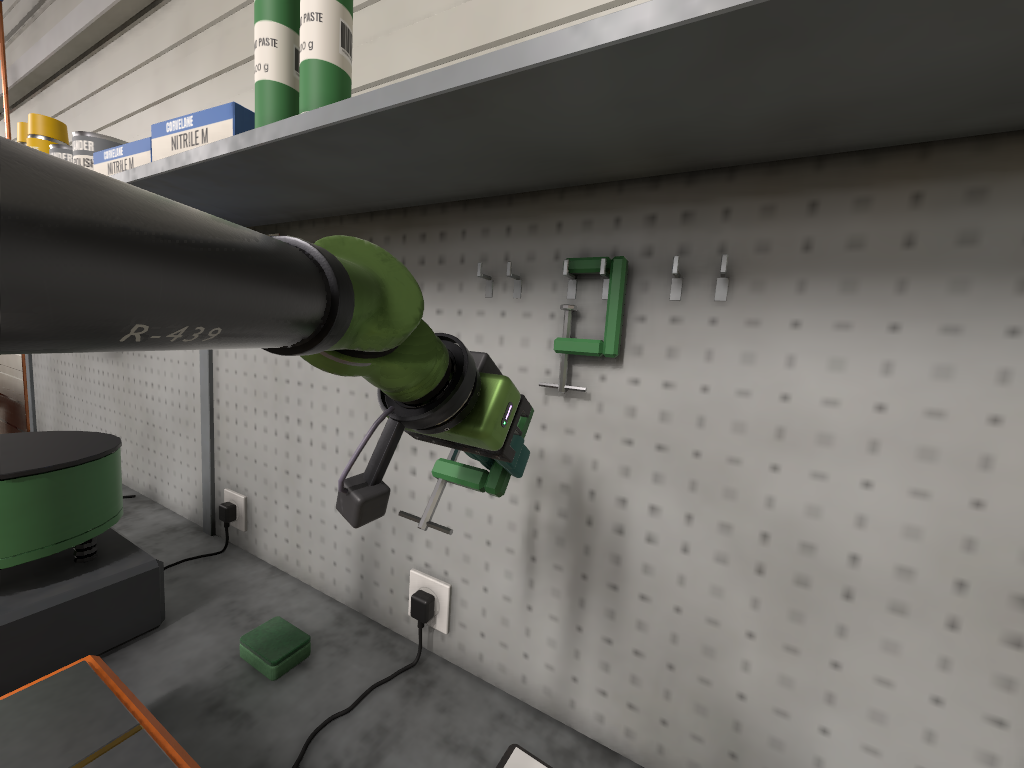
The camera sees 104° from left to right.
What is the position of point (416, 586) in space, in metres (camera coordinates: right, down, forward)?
(-0.160, 0.338, 0.665)

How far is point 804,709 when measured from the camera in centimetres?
42.2

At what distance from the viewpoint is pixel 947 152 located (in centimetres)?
34.5

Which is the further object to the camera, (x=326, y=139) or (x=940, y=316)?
(x=326, y=139)

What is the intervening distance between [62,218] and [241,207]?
0.791 meters

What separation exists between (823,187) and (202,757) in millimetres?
946

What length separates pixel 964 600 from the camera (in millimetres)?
358

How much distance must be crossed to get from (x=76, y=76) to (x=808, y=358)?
2419 mm

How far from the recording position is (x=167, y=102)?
1.156 m

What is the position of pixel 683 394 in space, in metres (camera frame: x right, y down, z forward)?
(0.197, 0.012, 0.458)

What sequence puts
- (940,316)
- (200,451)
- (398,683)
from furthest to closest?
(200,451) > (398,683) > (940,316)

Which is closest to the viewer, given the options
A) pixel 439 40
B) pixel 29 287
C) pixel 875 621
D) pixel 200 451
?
pixel 29 287

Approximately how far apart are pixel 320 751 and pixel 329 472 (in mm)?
410

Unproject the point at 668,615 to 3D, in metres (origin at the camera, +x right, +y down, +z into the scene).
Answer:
(0.190, 0.280, 0.482)

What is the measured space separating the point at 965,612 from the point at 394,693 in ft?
2.222

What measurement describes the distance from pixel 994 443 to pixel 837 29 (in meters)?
0.359

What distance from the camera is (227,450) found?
3.079 ft

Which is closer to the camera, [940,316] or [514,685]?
[940,316]

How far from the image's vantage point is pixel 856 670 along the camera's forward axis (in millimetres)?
399

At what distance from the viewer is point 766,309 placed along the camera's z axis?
41.4 centimetres

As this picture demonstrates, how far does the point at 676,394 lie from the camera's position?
0.461 m

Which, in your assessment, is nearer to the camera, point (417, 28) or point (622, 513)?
point (622, 513)

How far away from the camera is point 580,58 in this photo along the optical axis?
0.276 metres
